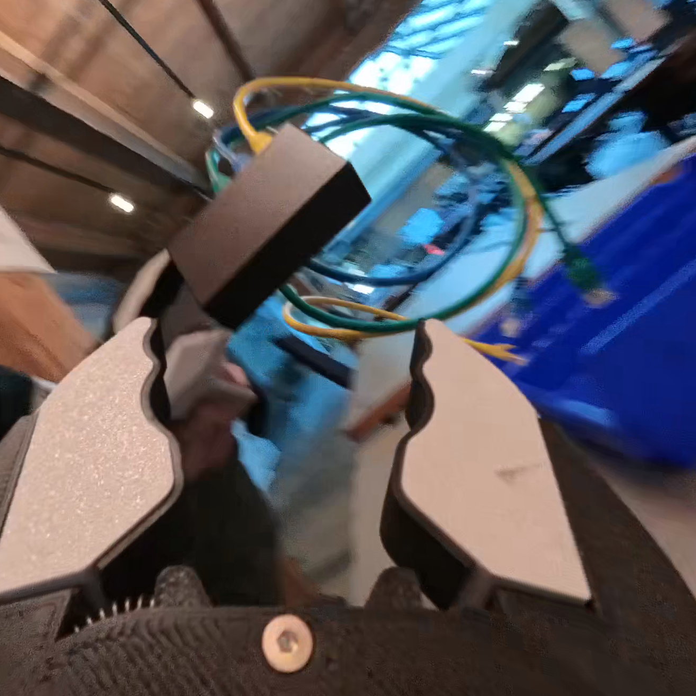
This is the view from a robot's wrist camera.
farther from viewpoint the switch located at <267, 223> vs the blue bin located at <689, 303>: The blue bin.
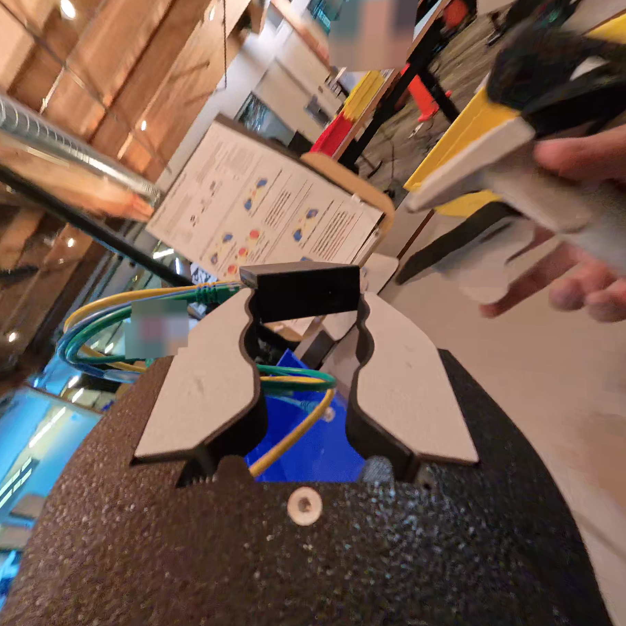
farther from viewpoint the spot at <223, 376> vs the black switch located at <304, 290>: The black switch located at <304, 290>.
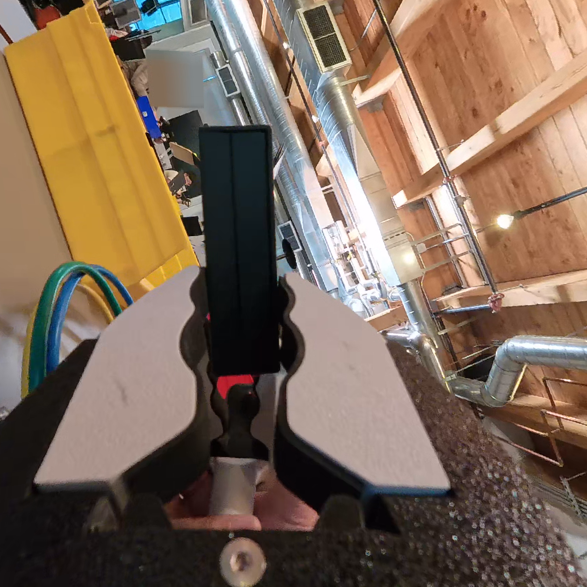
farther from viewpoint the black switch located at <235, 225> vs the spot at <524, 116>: The spot at <524, 116>.
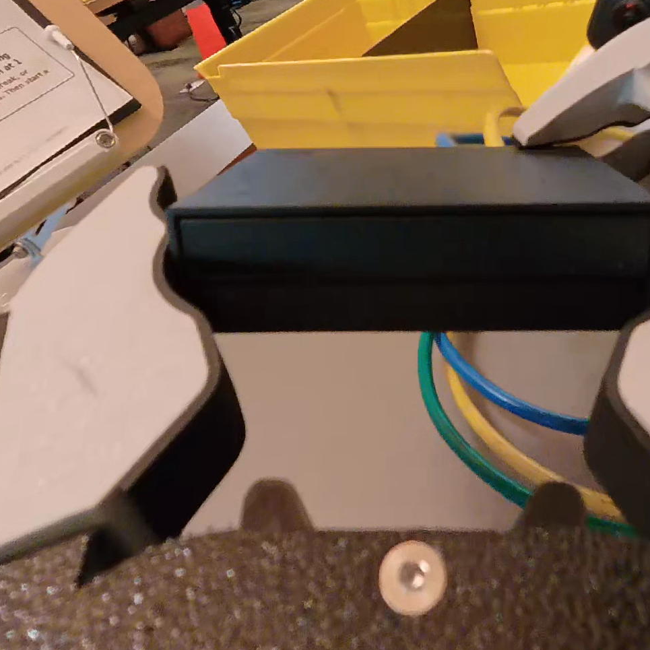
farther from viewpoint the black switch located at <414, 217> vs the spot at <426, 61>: The spot at <426, 61>.
